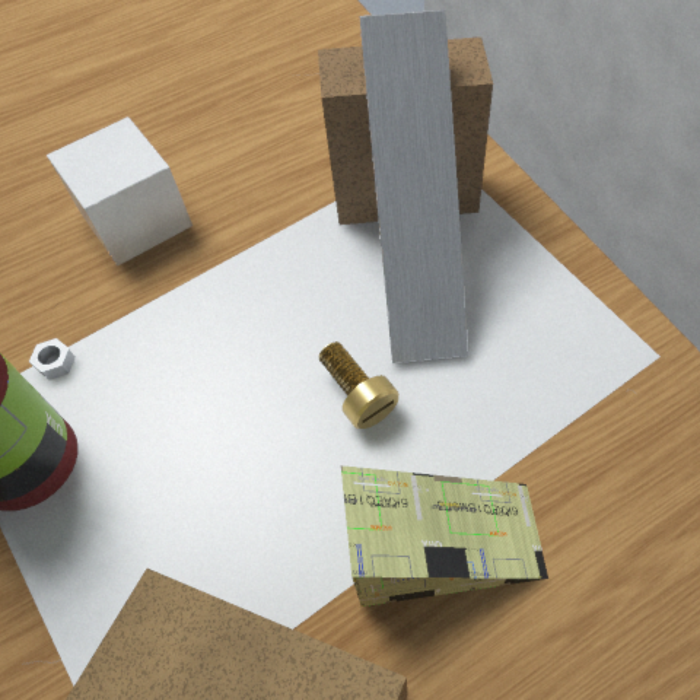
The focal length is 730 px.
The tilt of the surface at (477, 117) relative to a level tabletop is 90 degrees.
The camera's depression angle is 59 degrees.
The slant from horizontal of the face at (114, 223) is 90 degrees.
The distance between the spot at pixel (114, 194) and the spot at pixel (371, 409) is 196 mm.
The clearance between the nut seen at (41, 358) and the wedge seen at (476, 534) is 185 mm.
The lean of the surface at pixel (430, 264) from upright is 46 degrees.
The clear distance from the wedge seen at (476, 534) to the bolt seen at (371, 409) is 40 mm.
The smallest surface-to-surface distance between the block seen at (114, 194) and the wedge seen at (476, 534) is 219 mm.
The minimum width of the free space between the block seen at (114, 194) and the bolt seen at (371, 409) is 142 mm.
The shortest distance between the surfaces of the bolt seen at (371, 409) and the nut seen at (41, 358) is 145 mm.
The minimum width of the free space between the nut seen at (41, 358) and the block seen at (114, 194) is 63 mm.
